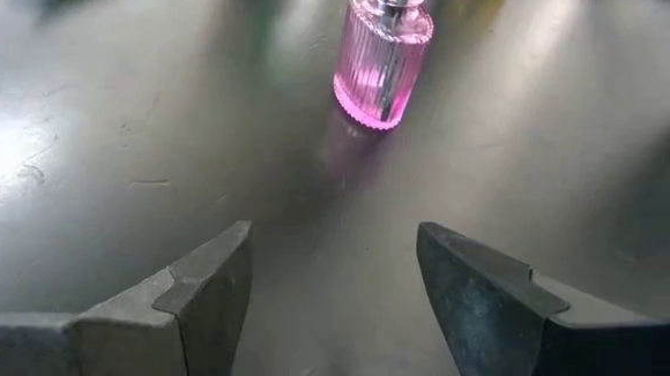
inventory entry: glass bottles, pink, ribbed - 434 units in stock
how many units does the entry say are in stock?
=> 434 units
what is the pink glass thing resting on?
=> it's standing on a shiny grey surface.
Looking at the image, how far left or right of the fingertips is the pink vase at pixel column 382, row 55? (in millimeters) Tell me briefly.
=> Roughly 33 mm right for the pink vase at pixel column 382, row 55.
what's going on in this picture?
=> a gripper's two dark jaws are open over a shiny, scuffed grey surface, with a ribbed pink glass bottle standing ahead of them.
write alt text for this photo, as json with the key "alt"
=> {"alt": "view between two dark gripper jaws of a ribbed pink glass bottle on a shiny grey surface"}
